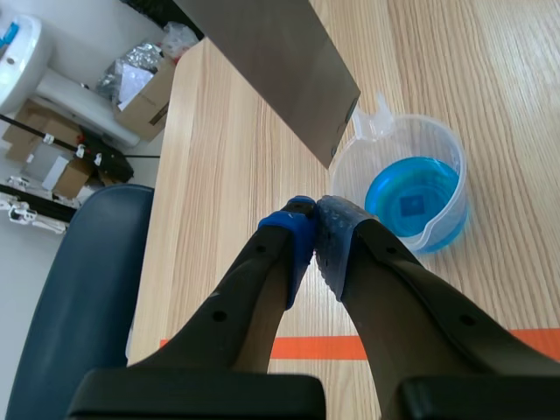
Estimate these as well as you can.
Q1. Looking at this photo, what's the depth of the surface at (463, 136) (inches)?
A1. The camera is 12.0 in from the surface at (463, 136).

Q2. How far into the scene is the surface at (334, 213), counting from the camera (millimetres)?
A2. I'd say 115 mm.

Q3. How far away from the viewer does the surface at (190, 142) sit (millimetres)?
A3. The camera is 546 mm from the surface at (190, 142).

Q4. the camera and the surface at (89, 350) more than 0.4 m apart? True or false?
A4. True

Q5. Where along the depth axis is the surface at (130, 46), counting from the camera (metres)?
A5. About 2.075 m from the camera.

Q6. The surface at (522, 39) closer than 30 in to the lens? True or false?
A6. True

